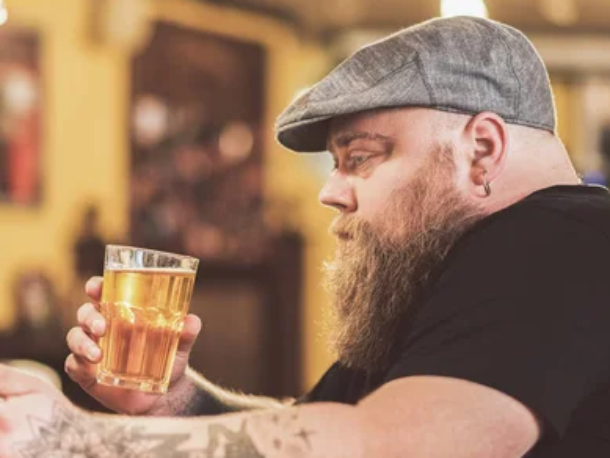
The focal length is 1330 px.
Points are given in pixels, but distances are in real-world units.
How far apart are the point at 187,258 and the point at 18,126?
20.0 feet

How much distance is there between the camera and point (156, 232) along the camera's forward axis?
8.48 m

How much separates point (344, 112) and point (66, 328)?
6032mm

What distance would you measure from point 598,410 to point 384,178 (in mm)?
423

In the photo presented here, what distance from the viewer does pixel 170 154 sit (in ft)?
28.8

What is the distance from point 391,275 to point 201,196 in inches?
290

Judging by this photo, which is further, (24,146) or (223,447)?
(24,146)

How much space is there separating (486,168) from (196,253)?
7126 mm

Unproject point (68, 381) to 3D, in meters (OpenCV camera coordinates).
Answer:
(-1.19, 0.77, 6.64)

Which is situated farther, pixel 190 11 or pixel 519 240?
pixel 190 11

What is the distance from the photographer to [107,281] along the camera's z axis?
161 centimetres

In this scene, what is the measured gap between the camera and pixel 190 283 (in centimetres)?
162

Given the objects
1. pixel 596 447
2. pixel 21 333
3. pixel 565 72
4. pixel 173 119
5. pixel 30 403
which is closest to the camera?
pixel 30 403

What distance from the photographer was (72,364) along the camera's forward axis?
1.83 metres

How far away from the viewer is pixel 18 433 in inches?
50.0

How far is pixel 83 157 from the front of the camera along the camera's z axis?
8070mm

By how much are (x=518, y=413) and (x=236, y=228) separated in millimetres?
7902

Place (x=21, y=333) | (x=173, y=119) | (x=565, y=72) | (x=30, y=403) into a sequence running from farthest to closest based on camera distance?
1. (x=565, y=72)
2. (x=173, y=119)
3. (x=21, y=333)
4. (x=30, y=403)

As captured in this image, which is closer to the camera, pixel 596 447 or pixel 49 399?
pixel 49 399

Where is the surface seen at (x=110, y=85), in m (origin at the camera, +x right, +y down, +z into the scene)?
(-1.21, -0.90, 8.30)

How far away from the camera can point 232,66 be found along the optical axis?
951cm

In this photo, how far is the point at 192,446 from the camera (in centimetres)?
131

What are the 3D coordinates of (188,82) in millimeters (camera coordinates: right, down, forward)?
(-785, -992, 9024)
